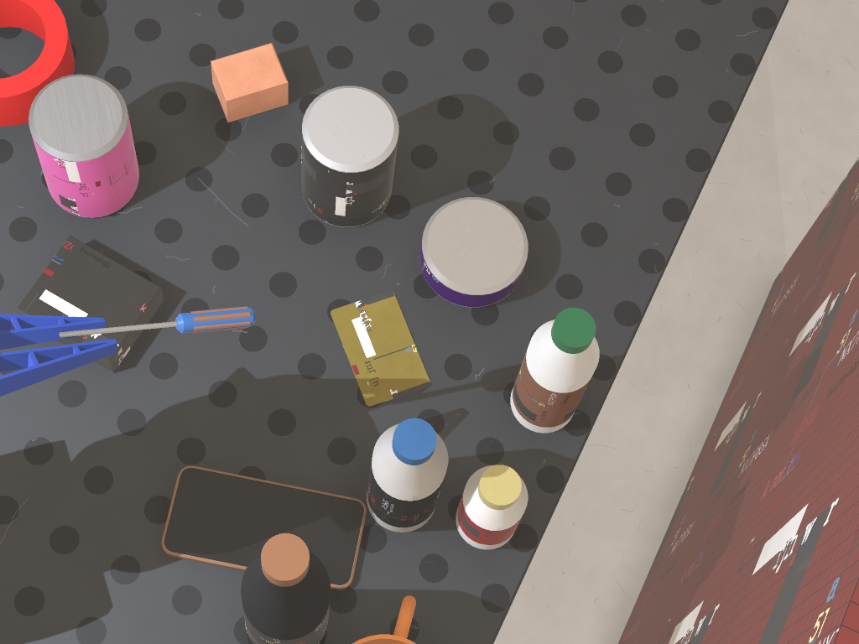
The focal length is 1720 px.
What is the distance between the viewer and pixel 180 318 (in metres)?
1.09

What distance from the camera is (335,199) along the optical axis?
4.415 feet

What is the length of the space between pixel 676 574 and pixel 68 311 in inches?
26.99

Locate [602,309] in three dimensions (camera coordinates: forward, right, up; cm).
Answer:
(138.7, 14.0, 1.1)

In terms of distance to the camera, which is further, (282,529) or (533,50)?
(533,50)

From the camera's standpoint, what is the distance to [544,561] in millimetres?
1983

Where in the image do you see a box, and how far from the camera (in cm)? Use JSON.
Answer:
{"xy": [95, 295], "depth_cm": 132.9}

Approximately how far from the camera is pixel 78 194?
1.34 meters

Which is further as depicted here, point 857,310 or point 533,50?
point 533,50

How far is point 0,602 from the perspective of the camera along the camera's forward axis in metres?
1.27

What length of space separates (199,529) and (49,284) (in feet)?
0.74

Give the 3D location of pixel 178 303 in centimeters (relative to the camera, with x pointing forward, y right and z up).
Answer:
(136.2, -19.9, 1.4)

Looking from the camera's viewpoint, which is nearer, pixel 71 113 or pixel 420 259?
pixel 71 113

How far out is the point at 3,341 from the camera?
1054 mm

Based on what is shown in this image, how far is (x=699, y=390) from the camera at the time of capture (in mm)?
2073

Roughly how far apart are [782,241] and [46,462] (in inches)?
44.81

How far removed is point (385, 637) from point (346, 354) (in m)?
0.25

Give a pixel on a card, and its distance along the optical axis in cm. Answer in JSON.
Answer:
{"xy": [380, 348], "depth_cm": 136.0}

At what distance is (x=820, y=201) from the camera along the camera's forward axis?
2176 millimetres
